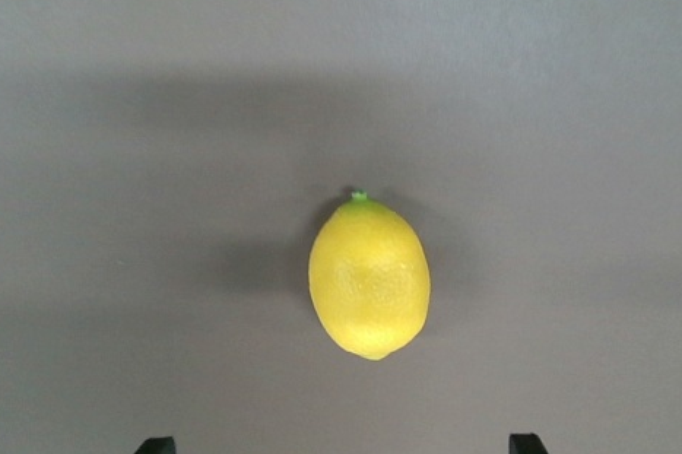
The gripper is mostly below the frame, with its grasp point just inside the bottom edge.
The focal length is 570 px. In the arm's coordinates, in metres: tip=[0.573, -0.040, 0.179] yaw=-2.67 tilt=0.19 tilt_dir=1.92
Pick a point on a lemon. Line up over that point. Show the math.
Lemon: pixel (370, 278)
Spot straight below the gripper: (362, 286)
Gap right in the image: about 0.004 m
Gap up in the image: about 0.004 m
Image right, in the arm's axes = (cos(yaw), sin(yaw)) = (cos(-2.67), sin(-2.67)) = (-0.891, -0.454)
Image up, in the arm's axes = (-sin(yaw), cos(yaw)) = (0.454, -0.891)
Move = gap right * image right + gap up * image up = 0.004 * (-0.891, -0.454) + 0.004 * (0.454, -0.891) = (-0.002, -0.005) m
Goal = tip + move = (0.573, -0.040) + (-0.002, -0.005) = (0.571, -0.045) m
Length of the move = sqrt((-0.002)^2 + (-0.005)^2) = 0.005 m
Already lined up (within 0.02 m)? 0.005 < 0.02, so yes
